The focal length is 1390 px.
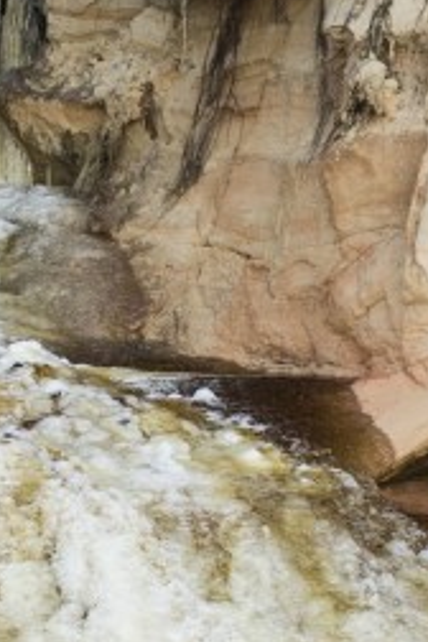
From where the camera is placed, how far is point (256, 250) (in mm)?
8598

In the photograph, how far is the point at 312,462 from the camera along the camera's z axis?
6866 mm

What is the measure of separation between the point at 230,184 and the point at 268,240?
1.93 feet

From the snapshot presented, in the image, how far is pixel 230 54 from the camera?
368 inches

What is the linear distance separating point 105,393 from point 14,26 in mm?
5049

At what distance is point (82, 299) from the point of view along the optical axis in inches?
347

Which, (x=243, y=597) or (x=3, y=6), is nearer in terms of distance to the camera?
(x=243, y=597)

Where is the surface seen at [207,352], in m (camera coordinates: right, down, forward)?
(-0.04, 0.19, 8.48)

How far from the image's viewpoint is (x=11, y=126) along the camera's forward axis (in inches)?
414

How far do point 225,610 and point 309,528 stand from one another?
29.4 inches

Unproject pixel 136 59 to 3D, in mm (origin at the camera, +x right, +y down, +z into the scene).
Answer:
(-575, -1942, 10240)

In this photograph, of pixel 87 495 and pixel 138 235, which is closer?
pixel 87 495

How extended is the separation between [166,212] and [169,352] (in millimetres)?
1130

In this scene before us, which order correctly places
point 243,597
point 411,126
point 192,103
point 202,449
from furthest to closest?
point 192,103, point 411,126, point 202,449, point 243,597

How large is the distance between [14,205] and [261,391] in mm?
3063

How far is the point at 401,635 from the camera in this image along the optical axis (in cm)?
557

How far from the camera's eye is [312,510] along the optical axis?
6292mm

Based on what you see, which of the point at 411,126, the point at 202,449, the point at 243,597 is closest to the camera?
the point at 243,597

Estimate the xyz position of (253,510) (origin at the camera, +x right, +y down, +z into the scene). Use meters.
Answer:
(0.17, 0.81, 6.12)

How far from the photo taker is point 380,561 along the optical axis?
20.0 ft

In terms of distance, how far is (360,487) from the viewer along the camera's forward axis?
267 inches

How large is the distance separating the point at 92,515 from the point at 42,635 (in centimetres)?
68

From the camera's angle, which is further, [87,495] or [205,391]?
[205,391]
